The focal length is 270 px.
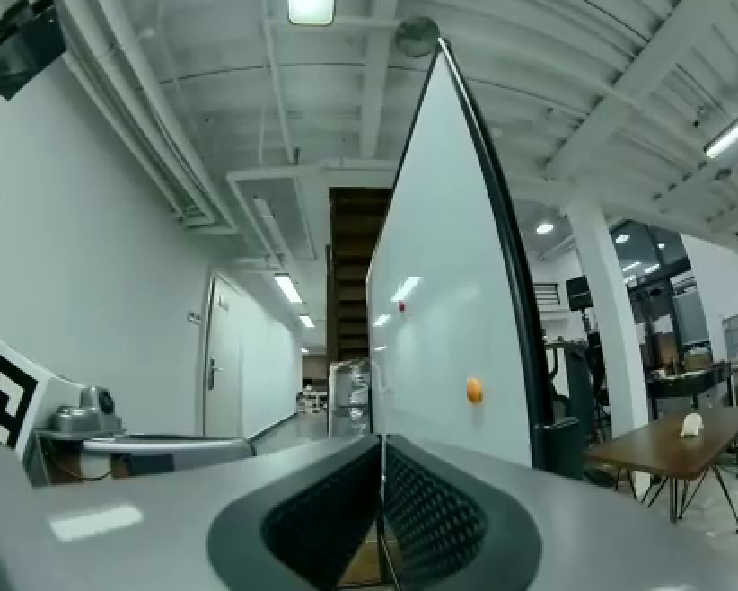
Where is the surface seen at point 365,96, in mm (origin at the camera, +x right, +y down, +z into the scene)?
(-32, -1164, 1385)

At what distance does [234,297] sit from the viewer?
10.773 ft

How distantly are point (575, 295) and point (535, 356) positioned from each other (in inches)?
119.03

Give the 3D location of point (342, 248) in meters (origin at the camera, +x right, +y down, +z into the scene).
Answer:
(-0.258, -0.446, 2.560)

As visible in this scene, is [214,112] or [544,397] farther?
[214,112]

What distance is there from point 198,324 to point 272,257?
1155mm

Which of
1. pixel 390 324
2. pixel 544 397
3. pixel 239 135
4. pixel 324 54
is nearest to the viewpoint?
pixel 544 397

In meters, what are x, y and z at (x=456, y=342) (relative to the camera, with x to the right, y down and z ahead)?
(0.121, 0.064, 0.357)

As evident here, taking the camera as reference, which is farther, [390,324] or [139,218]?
[139,218]

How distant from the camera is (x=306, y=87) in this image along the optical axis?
56.10 inches

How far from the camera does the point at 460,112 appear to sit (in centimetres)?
31.8

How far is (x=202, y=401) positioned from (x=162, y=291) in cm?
115.0

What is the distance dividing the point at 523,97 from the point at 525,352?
2.07 metres

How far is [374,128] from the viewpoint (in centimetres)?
158.2

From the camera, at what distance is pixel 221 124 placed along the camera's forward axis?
1.60 meters

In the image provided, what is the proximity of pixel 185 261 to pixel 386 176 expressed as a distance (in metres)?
1.95

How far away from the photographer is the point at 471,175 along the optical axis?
30.6 cm

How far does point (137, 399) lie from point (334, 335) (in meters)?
2.17

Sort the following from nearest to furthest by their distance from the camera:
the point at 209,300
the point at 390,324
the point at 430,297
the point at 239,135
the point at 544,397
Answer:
the point at 544,397, the point at 430,297, the point at 390,324, the point at 239,135, the point at 209,300

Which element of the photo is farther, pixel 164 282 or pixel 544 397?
pixel 164 282

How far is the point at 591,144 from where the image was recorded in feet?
4.97

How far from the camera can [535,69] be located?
1.23 m

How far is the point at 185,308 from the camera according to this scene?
2252 mm
